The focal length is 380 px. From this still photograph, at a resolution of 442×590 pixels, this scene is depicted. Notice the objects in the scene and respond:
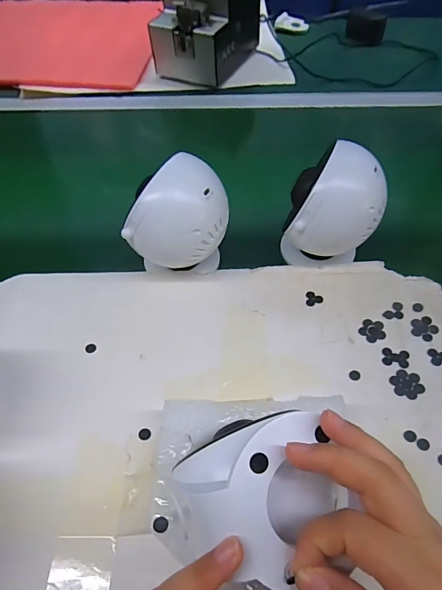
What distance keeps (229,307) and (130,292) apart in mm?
106

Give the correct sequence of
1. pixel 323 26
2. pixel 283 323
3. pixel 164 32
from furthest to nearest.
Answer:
pixel 323 26 > pixel 164 32 > pixel 283 323

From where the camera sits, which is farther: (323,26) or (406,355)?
(323,26)

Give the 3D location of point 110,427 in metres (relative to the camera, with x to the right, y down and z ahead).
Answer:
(-0.097, 0.118, 0.325)

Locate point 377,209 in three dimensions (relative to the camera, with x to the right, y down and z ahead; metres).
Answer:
(0.150, -0.078, 0.371)

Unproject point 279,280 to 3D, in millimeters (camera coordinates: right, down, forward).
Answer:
(65, -14, 421)

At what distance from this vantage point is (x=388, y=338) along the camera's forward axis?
1.224 feet

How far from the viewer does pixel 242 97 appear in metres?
0.732

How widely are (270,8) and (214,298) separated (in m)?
0.893

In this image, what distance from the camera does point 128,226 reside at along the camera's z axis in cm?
36.6

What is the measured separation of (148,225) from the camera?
0.362 metres

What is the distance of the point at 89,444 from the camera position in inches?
12.41

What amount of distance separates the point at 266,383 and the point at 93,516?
7.18 inches

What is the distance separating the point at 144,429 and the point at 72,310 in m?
0.154

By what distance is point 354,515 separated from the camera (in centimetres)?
15.6

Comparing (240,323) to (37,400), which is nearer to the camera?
(37,400)

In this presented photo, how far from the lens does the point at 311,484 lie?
20.0 cm

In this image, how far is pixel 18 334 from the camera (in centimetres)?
38.3

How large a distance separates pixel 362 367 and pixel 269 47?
0.709 m

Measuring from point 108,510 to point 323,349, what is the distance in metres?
0.239

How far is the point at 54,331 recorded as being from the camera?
38.4 centimetres

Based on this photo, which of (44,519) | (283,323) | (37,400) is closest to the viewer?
(44,519)
